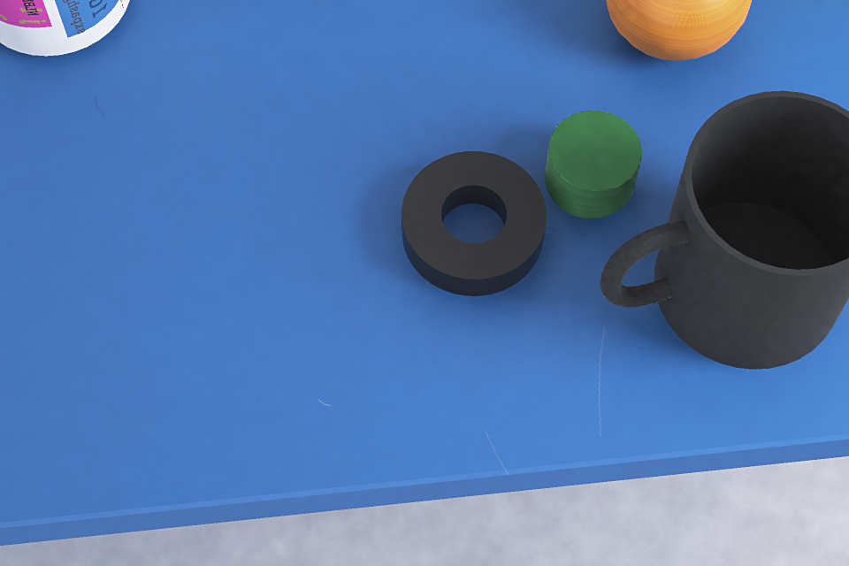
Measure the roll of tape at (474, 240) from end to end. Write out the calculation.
Real span ≈ 7.3 cm
Endpoints: (474, 151), (474, 295)
Span in pixels = 295 − 151 = 144 px
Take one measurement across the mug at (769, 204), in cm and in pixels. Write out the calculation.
Real span ≈ 13.4 cm
Endpoints: (689, 346), (829, 101)
Span in pixels = √((829 − 689)² + (346 − 101)²) = 282 px
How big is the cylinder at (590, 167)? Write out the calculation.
Real span ≈ 5.3 cm
Endpoints: (579, 216), (604, 111)
Span in pixels = √((604 − 579)² + (216 − 111)²) = 108 px
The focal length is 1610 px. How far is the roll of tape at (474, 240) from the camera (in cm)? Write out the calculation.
Depth = focal length × real span ÷ span in pixels = 1610 × 7.3 ÷ 144 = 81.6 cm
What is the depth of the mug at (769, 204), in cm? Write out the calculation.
Depth = focal length × real span ÷ span in pixels = 1610 × 13.4 ÷ 282 = 76.5 cm
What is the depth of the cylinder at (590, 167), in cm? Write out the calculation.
Depth = focal length × real span ÷ span in pixels = 1610 × 5.3 ÷ 108 = 79.0 cm
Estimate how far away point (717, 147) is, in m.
0.740
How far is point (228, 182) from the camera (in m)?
0.812
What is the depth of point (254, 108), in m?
0.831
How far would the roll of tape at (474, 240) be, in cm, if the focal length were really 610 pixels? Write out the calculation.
Depth = focal length × real span ÷ span in pixels = 610 × 7.3 ÷ 144 = 30.9 cm
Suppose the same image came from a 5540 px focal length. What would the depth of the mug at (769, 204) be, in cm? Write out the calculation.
Depth = focal length × real span ÷ span in pixels = 5540 × 13.4 ÷ 282 = 263.2 cm
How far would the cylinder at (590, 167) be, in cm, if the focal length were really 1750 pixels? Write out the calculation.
Depth = focal length × real span ÷ span in pixels = 1750 × 5.3 ÷ 108 = 85.9 cm
